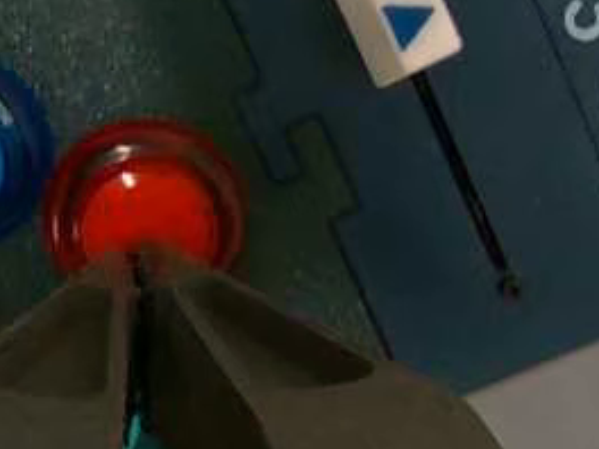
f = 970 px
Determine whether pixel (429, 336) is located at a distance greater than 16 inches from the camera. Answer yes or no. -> No
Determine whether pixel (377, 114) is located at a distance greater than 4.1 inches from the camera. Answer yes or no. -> Yes
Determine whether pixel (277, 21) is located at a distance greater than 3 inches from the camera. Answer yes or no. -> Yes
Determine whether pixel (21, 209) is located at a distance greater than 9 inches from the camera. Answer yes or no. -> No
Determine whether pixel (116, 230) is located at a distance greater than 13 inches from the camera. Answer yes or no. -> No
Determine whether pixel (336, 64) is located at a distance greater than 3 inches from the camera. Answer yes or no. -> Yes
